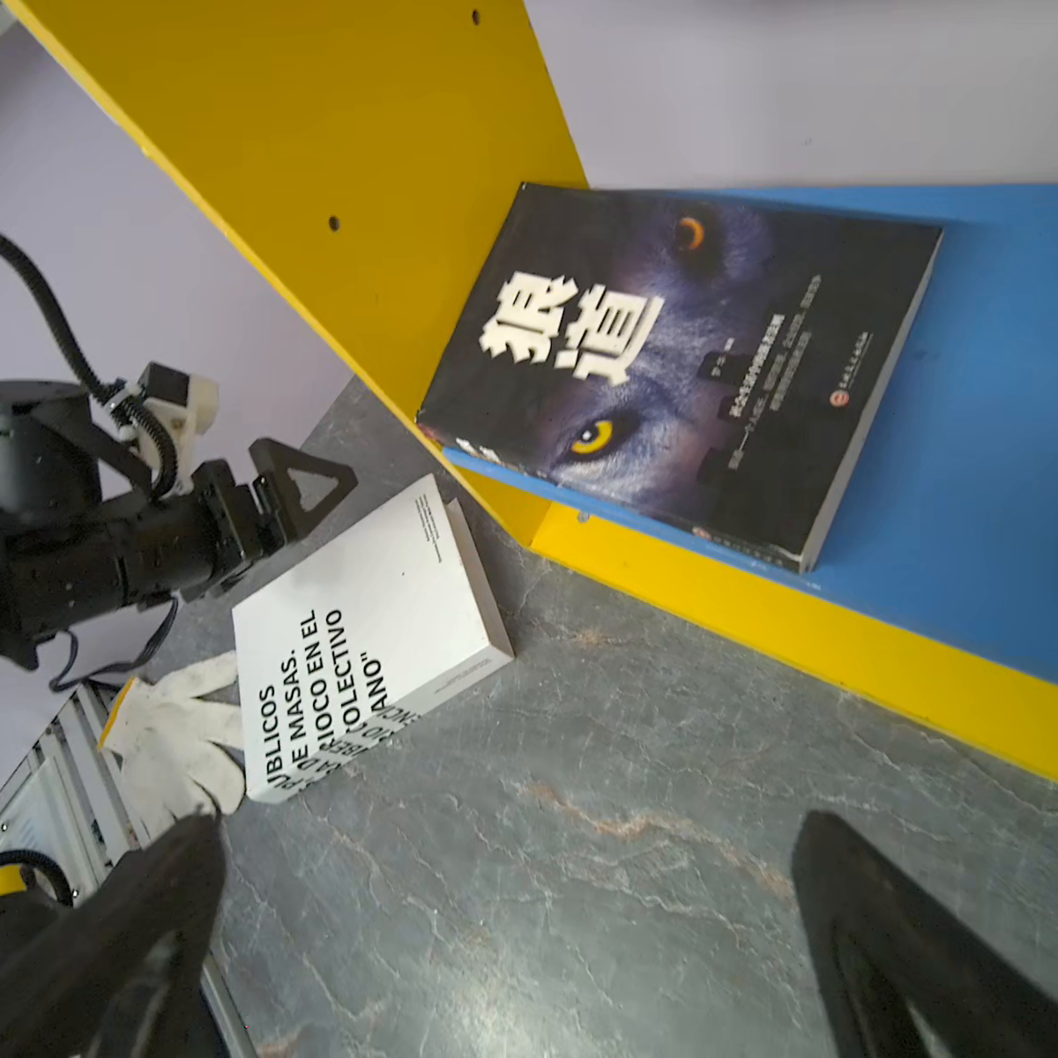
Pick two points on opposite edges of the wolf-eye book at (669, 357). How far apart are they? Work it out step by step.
True size ≈ 15.5 cm
Edge pixels: (617, 505), (726, 197)
Size in pixels = √((726 − 617)² + (505 − 197)²) = 327 px
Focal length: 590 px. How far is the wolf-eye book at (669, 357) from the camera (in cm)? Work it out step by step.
Distance = focal length × true size ÷ size in pixels = 590 × 15.5 ÷ 327 = 28.0 cm
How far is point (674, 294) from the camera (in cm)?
28.7
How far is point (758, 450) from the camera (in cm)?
23.9
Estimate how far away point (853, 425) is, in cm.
22.3
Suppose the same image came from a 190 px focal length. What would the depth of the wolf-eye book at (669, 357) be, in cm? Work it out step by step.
Distance = focal length × true size ÷ size in pixels = 190 × 15.5 ÷ 327 = 9.0 cm
